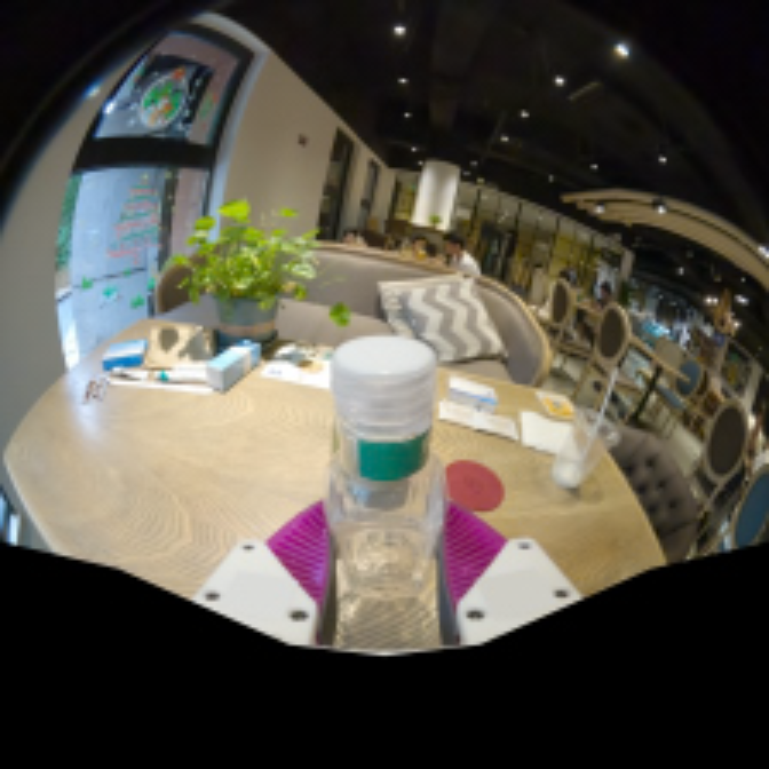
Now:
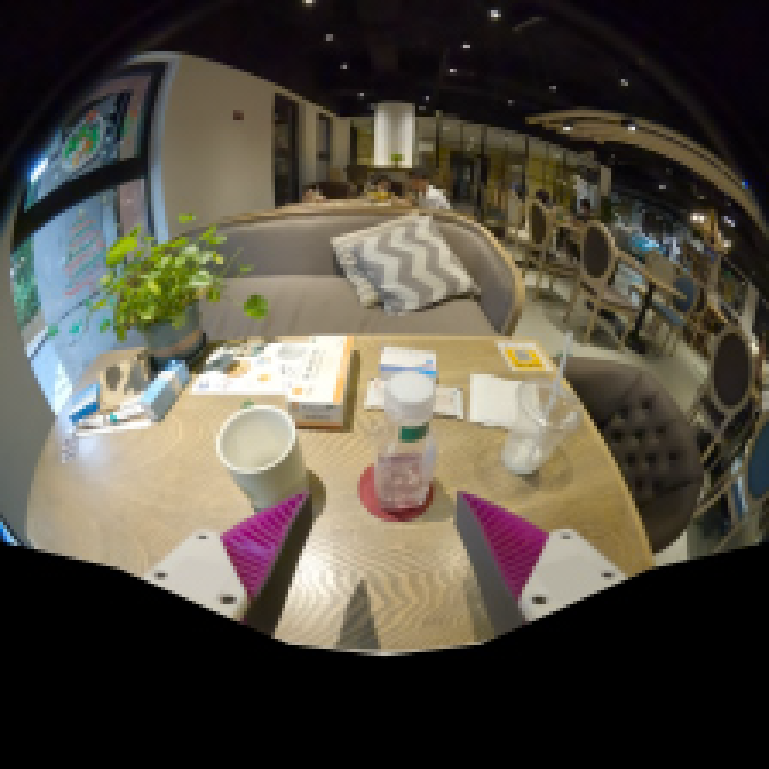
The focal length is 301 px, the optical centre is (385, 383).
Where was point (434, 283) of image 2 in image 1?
[470, 340]
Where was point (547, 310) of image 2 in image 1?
[557, 387]
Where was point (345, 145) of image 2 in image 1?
[387, 198]
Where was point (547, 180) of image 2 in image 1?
[571, 261]
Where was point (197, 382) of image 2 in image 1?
[267, 368]
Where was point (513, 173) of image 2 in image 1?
[540, 251]
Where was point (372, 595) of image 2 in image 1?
hidden
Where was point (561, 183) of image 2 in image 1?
[584, 265]
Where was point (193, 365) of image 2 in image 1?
[264, 352]
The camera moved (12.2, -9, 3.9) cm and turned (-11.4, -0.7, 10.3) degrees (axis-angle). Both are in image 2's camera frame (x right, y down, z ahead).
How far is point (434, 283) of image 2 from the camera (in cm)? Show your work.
In image 1: (470, 340)
Lens distortion: small
Without the rotation = (470, 340) rotated by (11.4, 0.7, -10.3) degrees = (464, 260)
Disparity in x = 464 - 434 = 30 px
Pixels from centre = 464 - 385 = 79 px
Depth = (focal length * move right - pixels from centre * move ahead) / disparity = (301 * 12.2 - 79 * 3.9) / 30 = (3672.2 - 308.1) / 30 = 3364.1 / 30 = 112.1 cm
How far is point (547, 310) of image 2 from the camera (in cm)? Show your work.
In image 1: (557, 387)
Lens distortion: too large to triangulate
Depth by eye: about 242.1 cm
